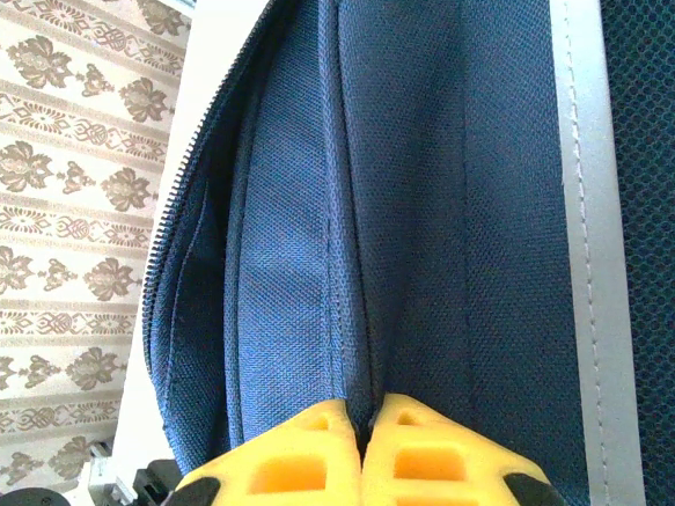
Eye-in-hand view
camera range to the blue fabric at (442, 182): 11.4 cm.
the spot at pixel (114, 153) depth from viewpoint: 69.0 cm.
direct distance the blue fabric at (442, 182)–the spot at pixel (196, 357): 7.8 cm.
